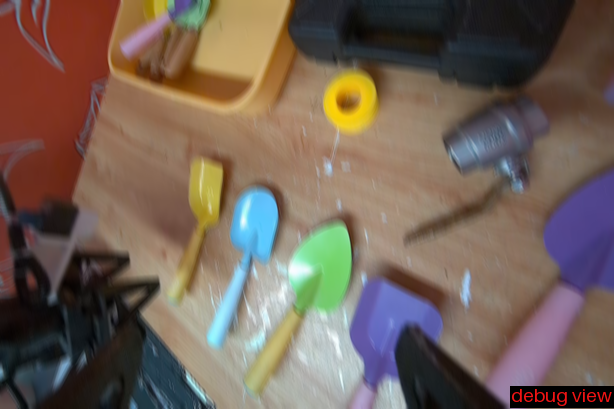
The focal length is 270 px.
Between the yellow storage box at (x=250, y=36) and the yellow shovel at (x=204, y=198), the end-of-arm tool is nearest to the yellow shovel.
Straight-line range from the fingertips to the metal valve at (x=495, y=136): 9.4 inches.
